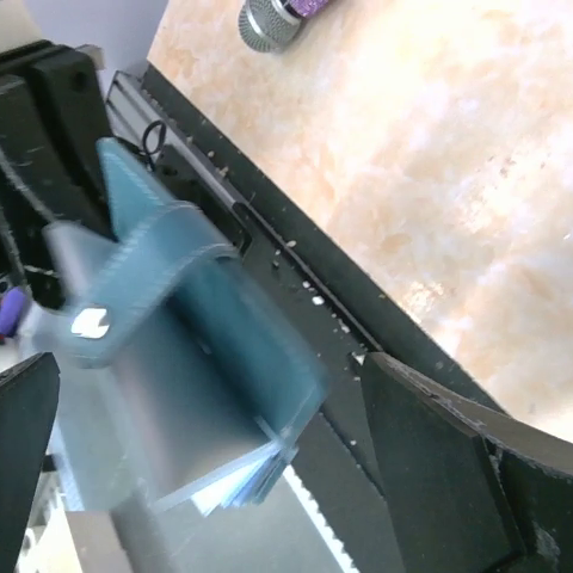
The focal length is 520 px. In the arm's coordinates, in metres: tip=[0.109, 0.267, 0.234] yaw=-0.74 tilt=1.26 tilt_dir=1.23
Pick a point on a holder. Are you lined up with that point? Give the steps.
Holder: at (195, 346)
Spot straight below the gripper: (209, 361)
Offset right in the picture ≈ -0.017 m
Offset up in the picture ≈ 0.006 m
Picture right, in the arm's axes = (cos(yaw), sin(yaw)) = (cos(-0.74), sin(-0.74)) = (0.738, -0.674)
Picture up, in the arm's axes = (-sin(yaw), cos(yaw)) = (0.674, 0.738)
Move = offset right × picture right + offset up × picture up = -0.017 × (0.738, -0.674) + 0.006 × (0.674, 0.738) = (-0.009, 0.016) m
Goal = tip + move = (0.109, 0.267) + (-0.009, 0.016) = (0.100, 0.283) m
Distance to move = √((-0.009)² + 0.016²) = 0.018 m
Lined up (within 0.02 m)? 0.018 < 0.02, so yes
